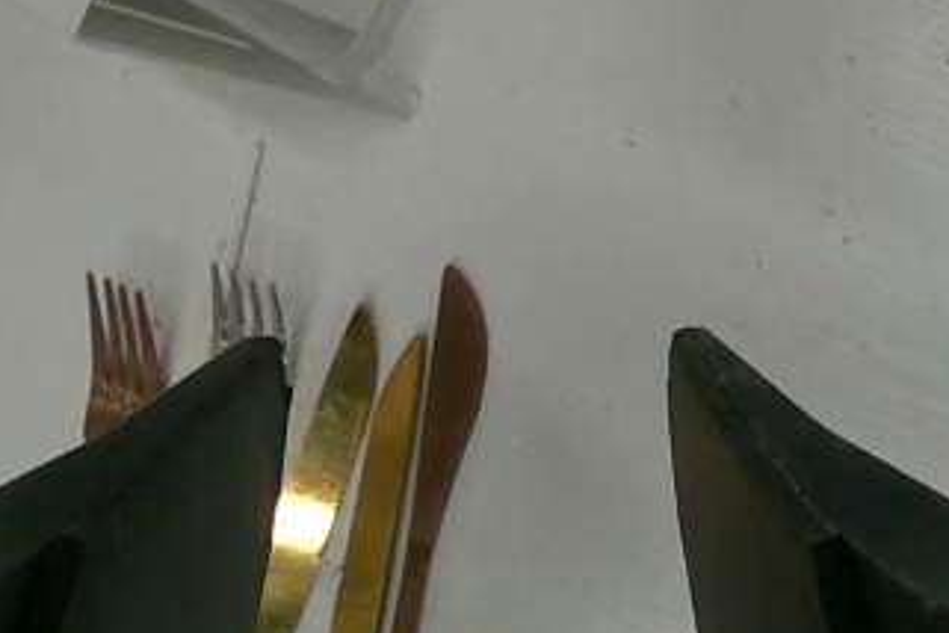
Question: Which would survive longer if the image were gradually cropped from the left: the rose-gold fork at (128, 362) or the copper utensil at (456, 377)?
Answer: The copper utensil

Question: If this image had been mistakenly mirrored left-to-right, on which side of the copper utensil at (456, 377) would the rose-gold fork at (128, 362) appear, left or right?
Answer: Right

